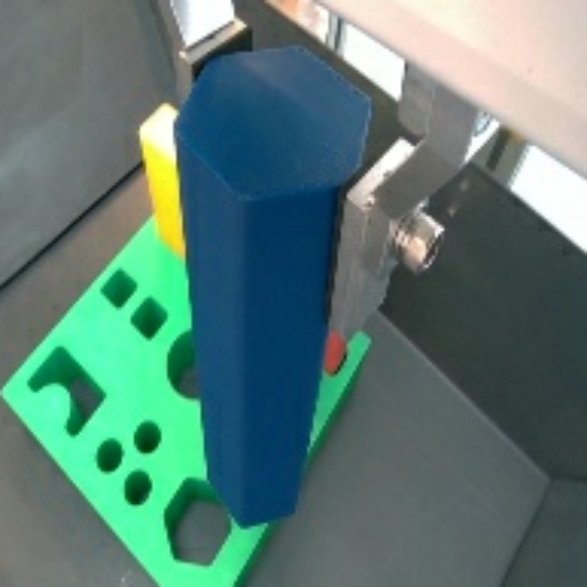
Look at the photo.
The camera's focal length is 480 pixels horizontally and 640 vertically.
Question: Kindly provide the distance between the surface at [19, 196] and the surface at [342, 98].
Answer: 18.5 inches

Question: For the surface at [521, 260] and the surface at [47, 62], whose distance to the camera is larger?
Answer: the surface at [47, 62]

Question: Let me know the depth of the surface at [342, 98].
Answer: 4.9 inches

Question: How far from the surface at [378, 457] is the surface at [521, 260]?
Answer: 6.9 inches

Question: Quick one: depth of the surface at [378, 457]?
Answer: 17.2 inches

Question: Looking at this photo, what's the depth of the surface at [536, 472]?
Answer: 17.5 inches

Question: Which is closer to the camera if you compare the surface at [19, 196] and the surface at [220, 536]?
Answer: the surface at [220, 536]

